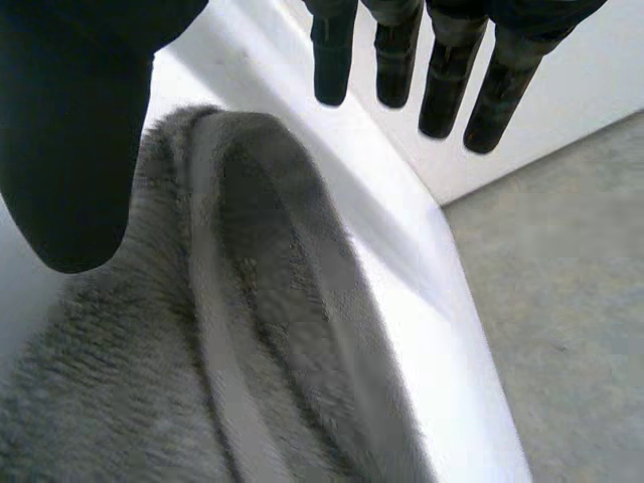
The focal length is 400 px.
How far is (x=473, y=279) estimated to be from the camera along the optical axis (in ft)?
2.41

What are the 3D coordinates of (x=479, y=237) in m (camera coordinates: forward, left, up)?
(0.777, -0.316, 0.000)

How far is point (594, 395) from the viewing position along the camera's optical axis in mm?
537

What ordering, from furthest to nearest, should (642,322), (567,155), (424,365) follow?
1. (567,155)
2. (642,322)
3. (424,365)

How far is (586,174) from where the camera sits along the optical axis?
0.71 meters

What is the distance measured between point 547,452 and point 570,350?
0.481ft

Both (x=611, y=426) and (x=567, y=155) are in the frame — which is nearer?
(x=611, y=426)

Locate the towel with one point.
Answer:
[253,333]

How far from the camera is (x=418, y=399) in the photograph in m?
0.35

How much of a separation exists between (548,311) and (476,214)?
0.25 m

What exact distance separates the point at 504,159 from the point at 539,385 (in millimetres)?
420

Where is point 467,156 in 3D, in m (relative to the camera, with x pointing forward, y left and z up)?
(0.764, -0.288, 0.158)

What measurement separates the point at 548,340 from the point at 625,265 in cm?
16.1

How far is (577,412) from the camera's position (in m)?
0.54

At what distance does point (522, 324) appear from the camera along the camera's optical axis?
25.28 inches

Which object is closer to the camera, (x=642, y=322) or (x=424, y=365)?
(x=424, y=365)

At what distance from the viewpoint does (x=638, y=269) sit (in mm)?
581

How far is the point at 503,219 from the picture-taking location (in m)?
0.76
